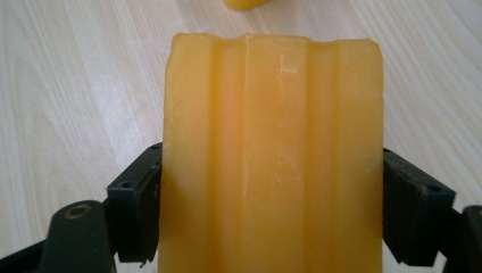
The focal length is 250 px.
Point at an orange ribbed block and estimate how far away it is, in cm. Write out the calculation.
Position in the image: (272, 154)
Edges: (162, 152), (382, 154)
Size in the image = sqrt((382 - 162)**2 + (154 - 152)**2) = 220 px
Actual size ~ 6.7 cm
Distance from the camera = focal length * actual size / size in the image = 250 * 6.7 / 220 = 7.6 cm
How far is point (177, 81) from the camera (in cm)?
7.5
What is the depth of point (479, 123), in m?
0.16
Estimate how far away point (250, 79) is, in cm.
7.3
